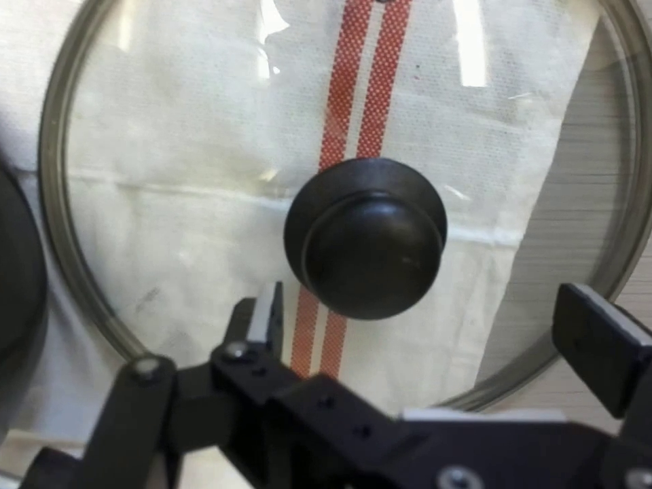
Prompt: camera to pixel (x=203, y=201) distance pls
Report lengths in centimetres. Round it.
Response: 21 centimetres.

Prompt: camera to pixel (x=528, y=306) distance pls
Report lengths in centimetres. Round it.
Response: 23 centimetres.

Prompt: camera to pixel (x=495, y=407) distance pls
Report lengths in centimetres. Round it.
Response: 26 centimetres.

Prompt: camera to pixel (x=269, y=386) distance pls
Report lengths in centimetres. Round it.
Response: 10 centimetres.

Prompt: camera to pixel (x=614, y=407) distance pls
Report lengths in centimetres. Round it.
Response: 13 centimetres.

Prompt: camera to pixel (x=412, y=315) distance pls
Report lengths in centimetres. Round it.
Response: 23 centimetres.

